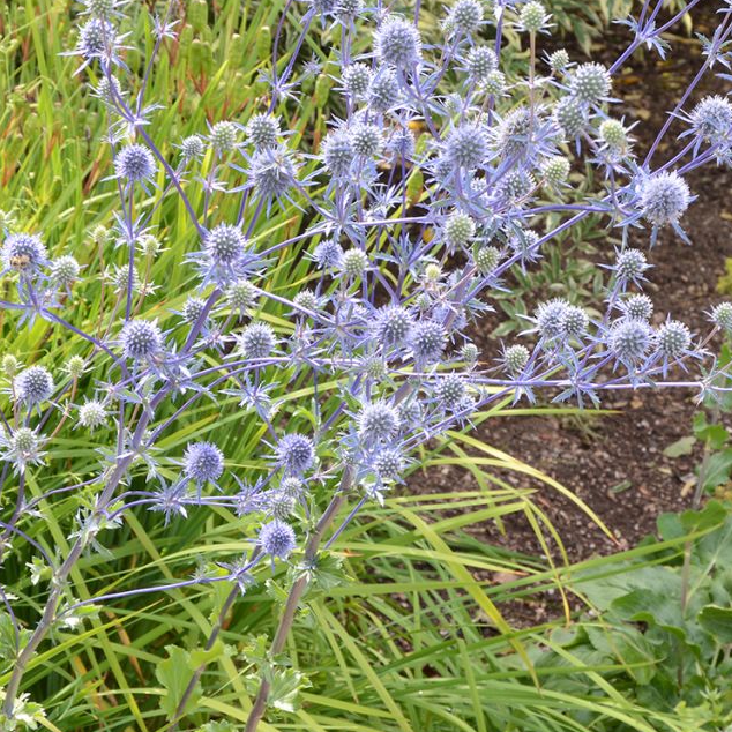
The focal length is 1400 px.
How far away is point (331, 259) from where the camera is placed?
2.05 metres

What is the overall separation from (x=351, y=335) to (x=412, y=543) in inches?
50.6

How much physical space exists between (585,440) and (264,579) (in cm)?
217

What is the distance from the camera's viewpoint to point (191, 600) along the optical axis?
2832 millimetres

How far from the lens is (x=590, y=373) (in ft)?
6.51

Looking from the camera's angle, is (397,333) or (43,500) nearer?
(397,333)

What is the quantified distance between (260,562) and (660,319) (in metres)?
2.76

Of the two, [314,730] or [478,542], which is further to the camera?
[478,542]

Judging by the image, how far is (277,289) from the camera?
3.28 m

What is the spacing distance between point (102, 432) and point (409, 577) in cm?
81

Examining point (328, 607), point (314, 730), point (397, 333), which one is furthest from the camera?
point (328, 607)

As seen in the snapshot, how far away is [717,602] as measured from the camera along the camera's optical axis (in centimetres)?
332

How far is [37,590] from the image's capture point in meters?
2.84

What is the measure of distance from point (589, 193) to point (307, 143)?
124cm

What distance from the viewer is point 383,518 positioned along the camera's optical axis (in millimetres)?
3161

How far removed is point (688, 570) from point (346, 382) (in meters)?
1.44

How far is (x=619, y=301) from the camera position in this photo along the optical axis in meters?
2.02

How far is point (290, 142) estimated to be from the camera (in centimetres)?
350

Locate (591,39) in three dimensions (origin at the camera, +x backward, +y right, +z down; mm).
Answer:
(-6042, 988, -1428)

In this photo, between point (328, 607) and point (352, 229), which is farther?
point (328, 607)

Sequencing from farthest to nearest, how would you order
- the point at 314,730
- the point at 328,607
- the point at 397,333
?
the point at 328,607 → the point at 314,730 → the point at 397,333

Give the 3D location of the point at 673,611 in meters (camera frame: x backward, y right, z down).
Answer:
(-3.26, 0.71, 0.57)

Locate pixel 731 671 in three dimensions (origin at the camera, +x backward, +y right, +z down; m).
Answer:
(-3.17, 0.82, 0.69)
